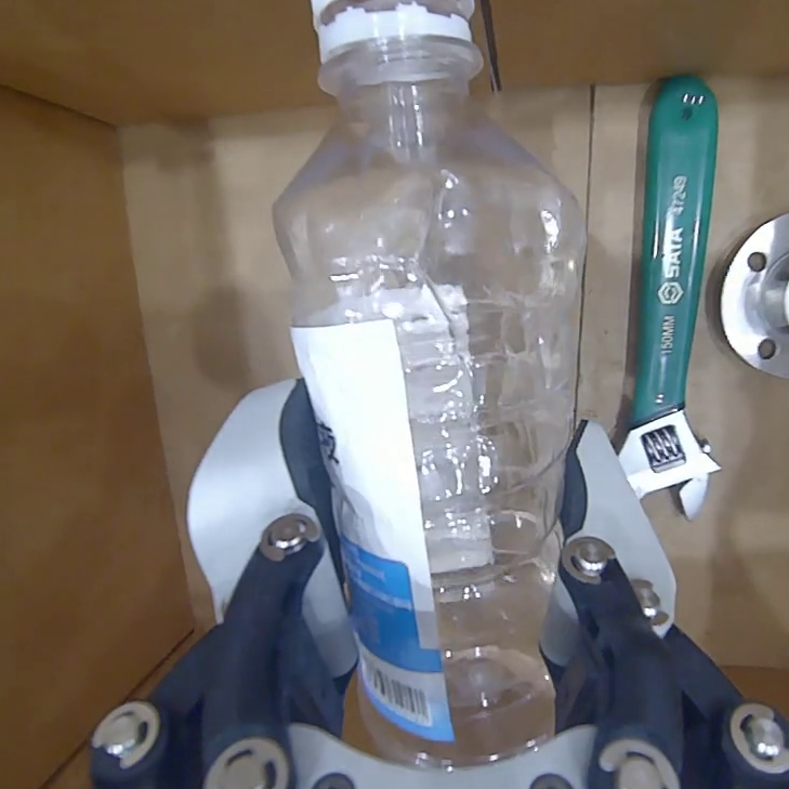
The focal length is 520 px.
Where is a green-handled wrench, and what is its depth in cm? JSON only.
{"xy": [661, 454], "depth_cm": 19.1}
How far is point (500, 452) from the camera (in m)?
0.102
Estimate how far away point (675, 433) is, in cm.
18.8
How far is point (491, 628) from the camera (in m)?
0.114
